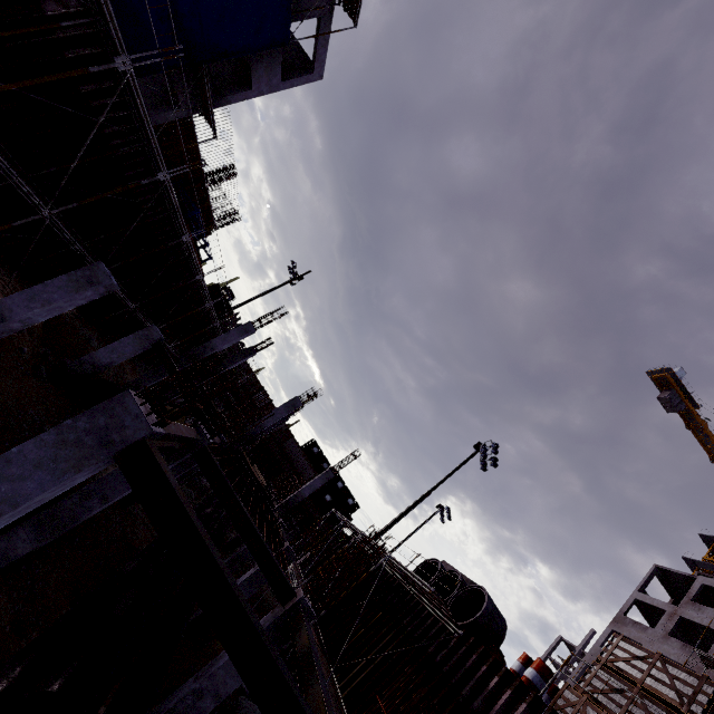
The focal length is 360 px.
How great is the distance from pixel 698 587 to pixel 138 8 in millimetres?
54284

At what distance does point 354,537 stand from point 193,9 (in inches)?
1064

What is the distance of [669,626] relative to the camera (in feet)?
101

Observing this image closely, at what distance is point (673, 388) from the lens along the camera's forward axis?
4881 centimetres

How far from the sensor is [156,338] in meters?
14.0

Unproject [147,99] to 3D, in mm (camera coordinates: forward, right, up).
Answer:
(18281, -10712, 13168)

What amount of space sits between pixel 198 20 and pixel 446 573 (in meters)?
23.6

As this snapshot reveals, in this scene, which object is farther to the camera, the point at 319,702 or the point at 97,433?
the point at 319,702

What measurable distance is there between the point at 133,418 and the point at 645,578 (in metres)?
50.0

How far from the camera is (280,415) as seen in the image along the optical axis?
1930 centimetres

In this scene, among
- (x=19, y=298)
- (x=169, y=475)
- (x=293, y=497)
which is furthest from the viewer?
(x=293, y=497)

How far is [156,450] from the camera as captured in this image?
4613 millimetres

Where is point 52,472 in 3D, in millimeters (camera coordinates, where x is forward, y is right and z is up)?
(3988, -3396, -1290)

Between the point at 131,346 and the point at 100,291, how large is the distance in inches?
185

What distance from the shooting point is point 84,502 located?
26.5 feet

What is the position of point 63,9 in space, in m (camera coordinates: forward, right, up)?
(8.84, -7.28, 8.61)

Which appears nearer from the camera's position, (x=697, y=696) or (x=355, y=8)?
(x=697, y=696)

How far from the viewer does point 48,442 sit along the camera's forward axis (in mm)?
4043

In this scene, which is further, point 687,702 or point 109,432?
point 687,702

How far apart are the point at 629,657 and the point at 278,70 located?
90.0 ft

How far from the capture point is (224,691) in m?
7.86

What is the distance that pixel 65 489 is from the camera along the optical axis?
14.3 feet

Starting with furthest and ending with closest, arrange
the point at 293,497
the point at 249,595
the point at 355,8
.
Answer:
1. the point at 293,497
2. the point at 355,8
3. the point at 249,595
